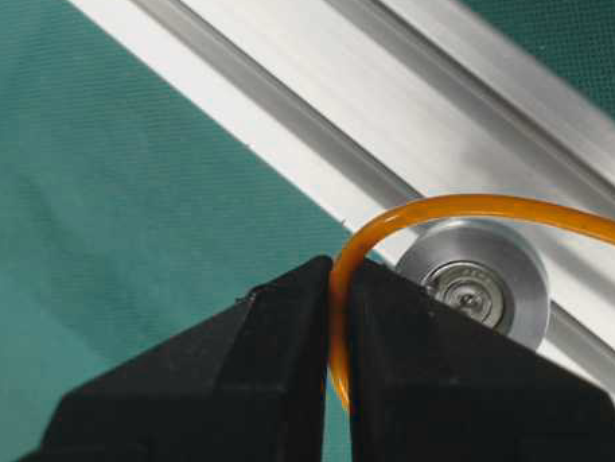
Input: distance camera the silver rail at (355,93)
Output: roughly 209 millimeters
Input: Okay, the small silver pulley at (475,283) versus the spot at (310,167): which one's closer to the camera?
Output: the small silver pulley at (475,283)
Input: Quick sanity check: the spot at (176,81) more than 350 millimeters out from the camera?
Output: no
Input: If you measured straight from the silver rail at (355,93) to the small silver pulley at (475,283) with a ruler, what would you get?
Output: roughly 62 millimeters
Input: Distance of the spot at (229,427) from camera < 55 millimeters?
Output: no
